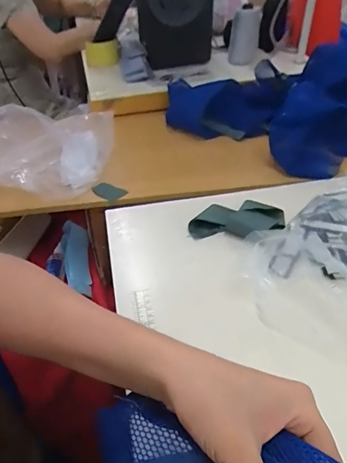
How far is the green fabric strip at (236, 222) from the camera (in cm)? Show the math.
Opposite edges: (187, 227), (284, 214)
Physical span ≈ 12.8 cm
Span in the image = √((284 - 187)² + (227 - 214)²) = 98 px
Focal length ≈ 400 px
Depth = focal length × physical span / span in the image = 400 × 12.8 / 98 = 52.2 cm
